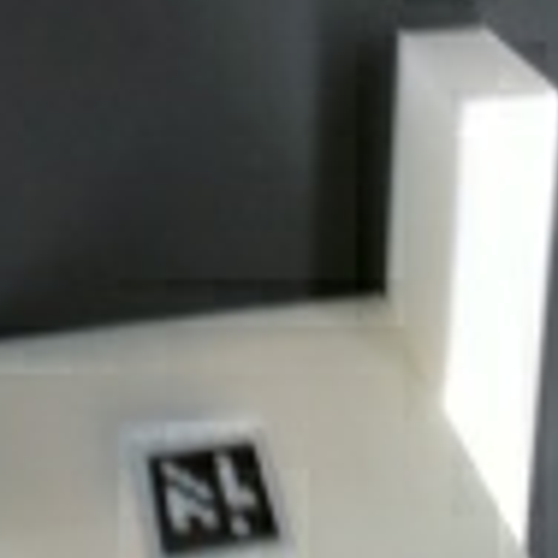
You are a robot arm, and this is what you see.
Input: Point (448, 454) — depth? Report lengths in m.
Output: 0.182 m
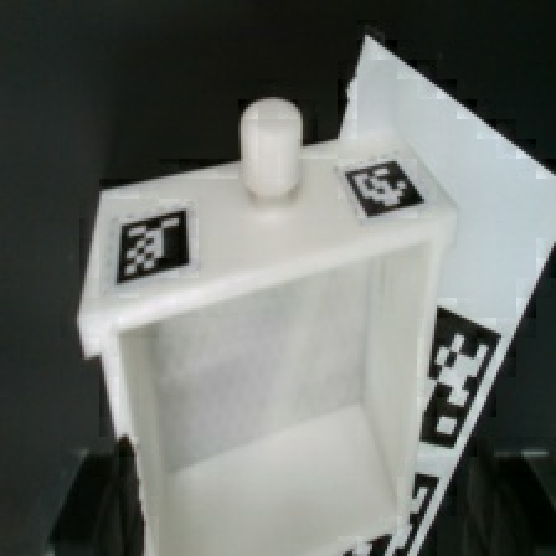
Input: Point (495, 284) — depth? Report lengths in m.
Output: 0.204 m
